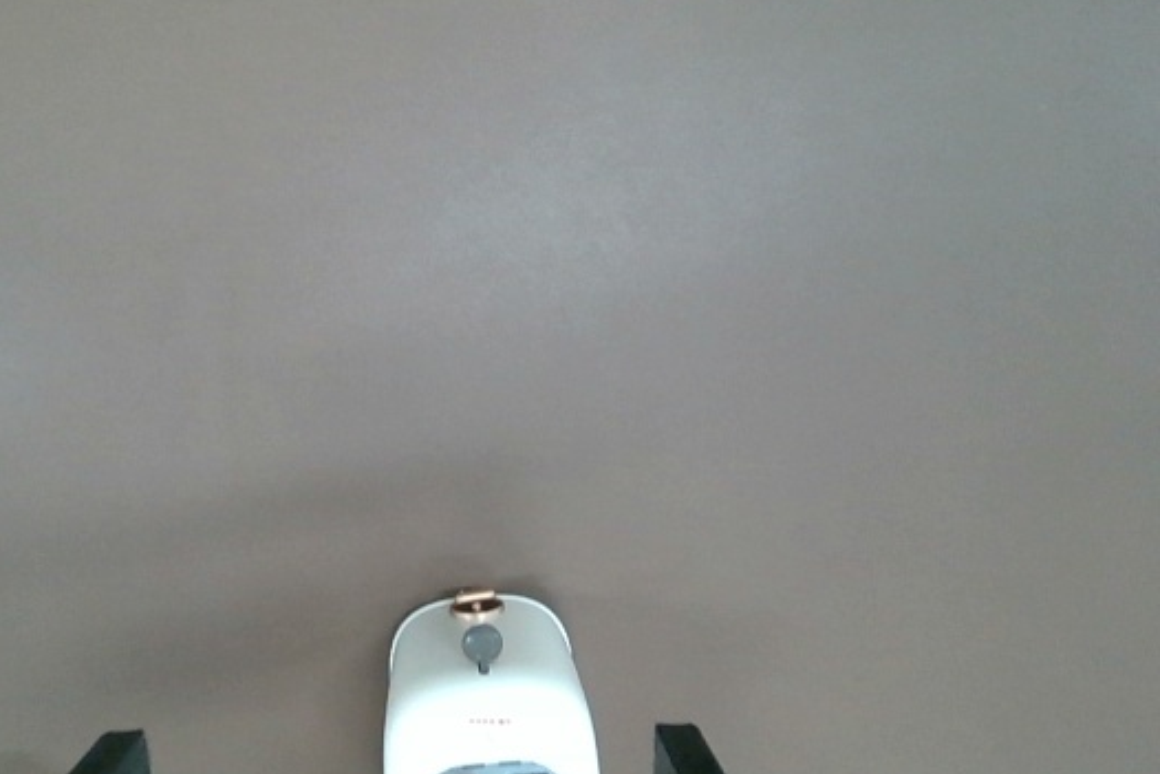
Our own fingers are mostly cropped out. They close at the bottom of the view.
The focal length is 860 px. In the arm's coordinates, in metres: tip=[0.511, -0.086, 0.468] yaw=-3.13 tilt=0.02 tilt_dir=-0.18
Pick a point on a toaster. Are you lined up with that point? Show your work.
Toaster: at (492, 770)
Going straight down, the gripper lands at: (454, 440)
Offset right in the picture ≈ 0.023 m
Offset up in the picture ≈ -0.184 m
Picture right, in the arm's axes = (cos(yaw), sin(yaw)) = (cos(-3.13), sin(-3.13)) = (-1.000, -0.012)
Picture up, in the arm's axes = (-sin(yaw), cos(yaw)) = (0.012, -1.000)
Move = offset right × picture right + offset up × picture up = 0.023 × (-1.000, -0.012) + (-0.184) × (0.012, -1.000) = (-0.025, 0.184) m
Goal = tip + move = (0.511, -0.086) + (-0.025, 0.184) = (0.486, 0.098) m
Distance to move = √((-0.025)² + 0.184²) = 0.186 m
Lined up (within 0.02 m)? 0.186 ≥ 0.02, so no
